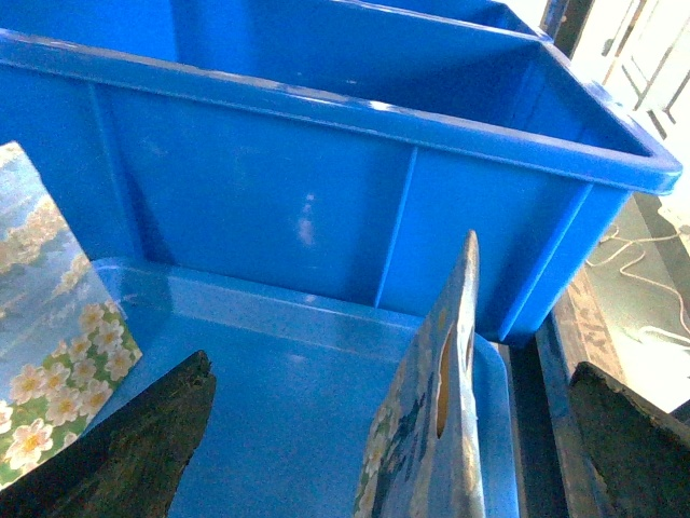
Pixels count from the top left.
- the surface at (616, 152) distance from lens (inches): 9.3
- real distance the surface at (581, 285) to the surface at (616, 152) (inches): 7.6
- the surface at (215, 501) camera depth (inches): 9.3
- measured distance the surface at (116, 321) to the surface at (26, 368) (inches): 2.4
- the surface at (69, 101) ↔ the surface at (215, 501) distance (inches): 9.7
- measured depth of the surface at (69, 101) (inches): 10.1
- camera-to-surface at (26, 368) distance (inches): 8.1
